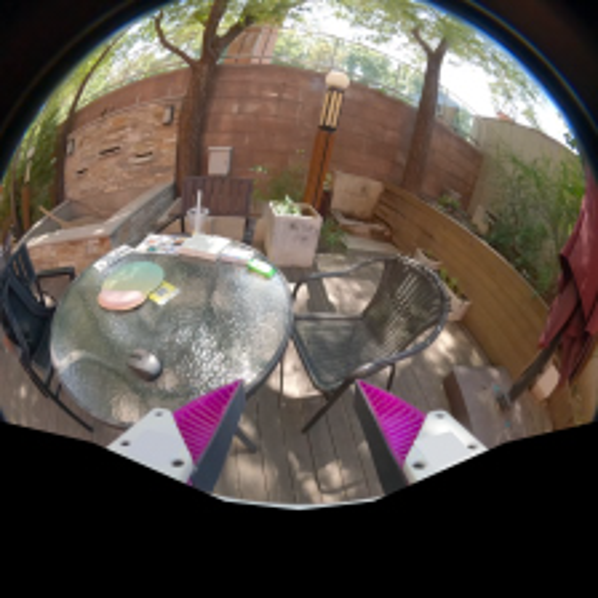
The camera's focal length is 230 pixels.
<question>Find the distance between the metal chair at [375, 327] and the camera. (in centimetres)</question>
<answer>roughly 110.9 centimetres</answer>
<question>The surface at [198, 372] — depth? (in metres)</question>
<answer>roughly 0.426 metres</answer>
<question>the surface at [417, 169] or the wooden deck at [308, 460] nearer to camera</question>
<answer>the wooden deck at [308, 460]</answer>
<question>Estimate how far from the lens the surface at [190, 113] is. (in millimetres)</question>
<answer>roughly 2096 millimetres</answer>
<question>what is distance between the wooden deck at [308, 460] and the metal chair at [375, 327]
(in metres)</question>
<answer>roughly 0.738 metres</answer>
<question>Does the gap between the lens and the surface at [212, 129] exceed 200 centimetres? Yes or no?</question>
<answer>yes</answer>
